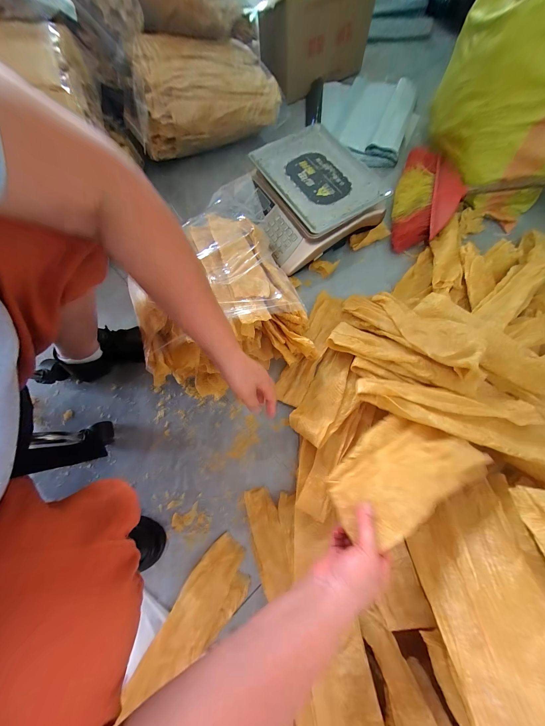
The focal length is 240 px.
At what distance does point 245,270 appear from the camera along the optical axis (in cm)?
51.4

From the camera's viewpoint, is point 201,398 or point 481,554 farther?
point 201,398

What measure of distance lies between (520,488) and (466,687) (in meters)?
0.232

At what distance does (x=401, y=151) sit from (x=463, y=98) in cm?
18.1

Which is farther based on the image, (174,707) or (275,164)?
(275,164)

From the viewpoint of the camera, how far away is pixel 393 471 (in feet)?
1.121

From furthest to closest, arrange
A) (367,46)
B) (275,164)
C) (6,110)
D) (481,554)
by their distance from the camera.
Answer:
(367,46) → (275,164) → (481,554) → (6,110)

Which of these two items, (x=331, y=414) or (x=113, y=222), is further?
(x=331, y=414)

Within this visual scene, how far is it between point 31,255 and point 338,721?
65.5cm

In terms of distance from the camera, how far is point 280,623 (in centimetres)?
22.9

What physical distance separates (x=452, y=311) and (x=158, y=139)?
0.959 metres

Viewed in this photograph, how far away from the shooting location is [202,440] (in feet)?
1.808

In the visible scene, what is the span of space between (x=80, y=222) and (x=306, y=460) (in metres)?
0.486

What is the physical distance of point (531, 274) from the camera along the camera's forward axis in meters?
0.548

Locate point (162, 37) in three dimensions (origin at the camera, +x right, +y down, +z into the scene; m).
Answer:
(-0.299, -0.884, 0.647)

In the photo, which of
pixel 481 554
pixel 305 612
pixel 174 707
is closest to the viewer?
pixel 174 707

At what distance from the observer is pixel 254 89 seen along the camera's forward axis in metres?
0.714

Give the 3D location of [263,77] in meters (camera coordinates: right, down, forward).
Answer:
(-0.027, -0.833, 0.694)

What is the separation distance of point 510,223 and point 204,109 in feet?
3.087

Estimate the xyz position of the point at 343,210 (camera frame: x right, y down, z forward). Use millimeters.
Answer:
(179, -390, 606)

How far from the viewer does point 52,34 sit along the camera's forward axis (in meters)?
0.472

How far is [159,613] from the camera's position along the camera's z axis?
450mm

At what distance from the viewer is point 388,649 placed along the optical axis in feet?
1.095
